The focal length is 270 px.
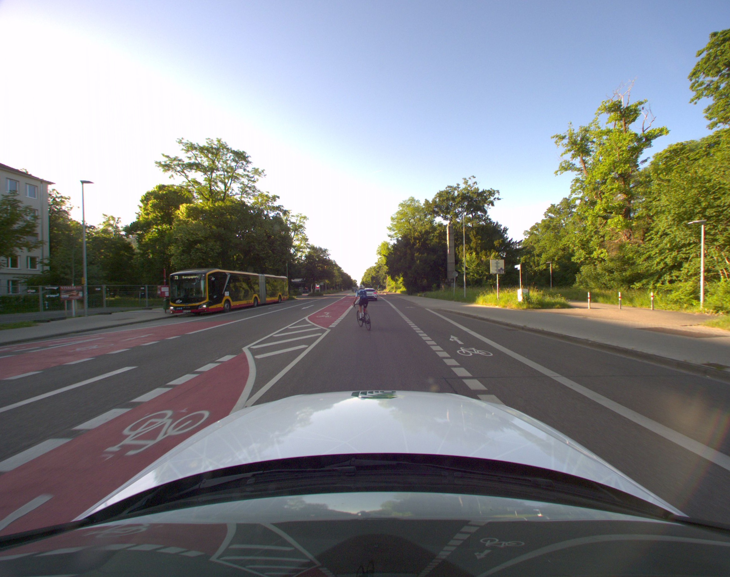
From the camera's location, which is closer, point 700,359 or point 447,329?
point 700,359

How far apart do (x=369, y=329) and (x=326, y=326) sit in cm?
184

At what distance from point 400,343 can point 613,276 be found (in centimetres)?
2985

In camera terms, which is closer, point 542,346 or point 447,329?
point 542,346

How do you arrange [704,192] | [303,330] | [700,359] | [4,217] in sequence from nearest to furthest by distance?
[700,359], [303,330], [4,217], [704,192]

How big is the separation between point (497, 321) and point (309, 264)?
5454 cm

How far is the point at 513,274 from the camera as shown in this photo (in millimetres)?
40637

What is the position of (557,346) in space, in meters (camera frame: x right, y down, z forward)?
(4.91, 1.55, 7.16)

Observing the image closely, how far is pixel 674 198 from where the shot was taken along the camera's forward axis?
16.0 meters

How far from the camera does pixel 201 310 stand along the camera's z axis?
58.7 feet

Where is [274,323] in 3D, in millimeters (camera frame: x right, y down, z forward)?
(-4264, 1608, 12180)

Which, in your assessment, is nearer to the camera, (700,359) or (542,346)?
(700,359)

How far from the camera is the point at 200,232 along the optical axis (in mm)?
32114

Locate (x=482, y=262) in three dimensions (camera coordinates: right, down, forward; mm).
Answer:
(16875, -3656, 41076)

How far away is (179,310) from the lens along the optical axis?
1786cm

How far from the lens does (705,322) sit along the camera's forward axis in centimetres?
945

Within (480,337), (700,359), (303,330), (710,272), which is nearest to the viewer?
(700,359)

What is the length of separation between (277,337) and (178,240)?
33.9m

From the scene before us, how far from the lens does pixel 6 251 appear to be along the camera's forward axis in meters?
11.9

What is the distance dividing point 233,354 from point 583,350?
8.45 metres

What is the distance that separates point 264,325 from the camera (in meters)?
11.7

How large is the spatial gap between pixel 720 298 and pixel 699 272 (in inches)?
125

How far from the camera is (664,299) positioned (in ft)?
58.1
